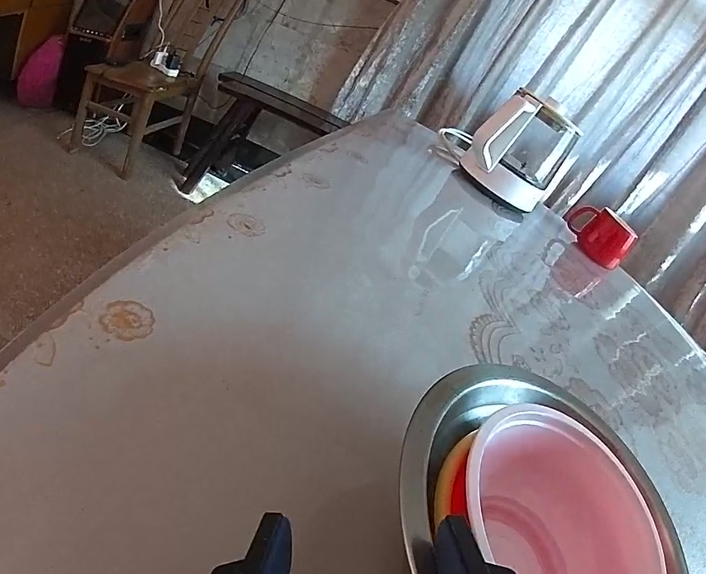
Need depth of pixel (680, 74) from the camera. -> roughly 1.362 m
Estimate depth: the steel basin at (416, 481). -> roughly 0.129 m
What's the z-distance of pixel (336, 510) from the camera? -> roughly 0.166 m
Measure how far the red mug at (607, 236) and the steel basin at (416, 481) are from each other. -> roughly 0.722 m
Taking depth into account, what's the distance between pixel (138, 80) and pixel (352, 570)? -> roughly 2.002 m
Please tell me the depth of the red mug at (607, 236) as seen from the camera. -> roughly 0.703 m
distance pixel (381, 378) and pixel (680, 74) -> roughly 1.940 m
